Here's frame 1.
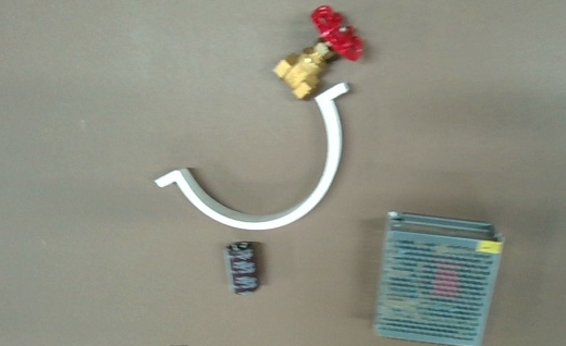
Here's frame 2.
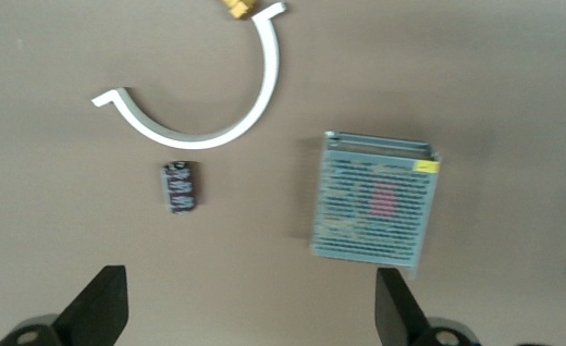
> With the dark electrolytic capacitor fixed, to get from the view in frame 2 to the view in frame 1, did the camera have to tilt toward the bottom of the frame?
no
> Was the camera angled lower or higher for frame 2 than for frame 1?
lower
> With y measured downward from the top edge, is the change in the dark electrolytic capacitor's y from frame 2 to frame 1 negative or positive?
positive
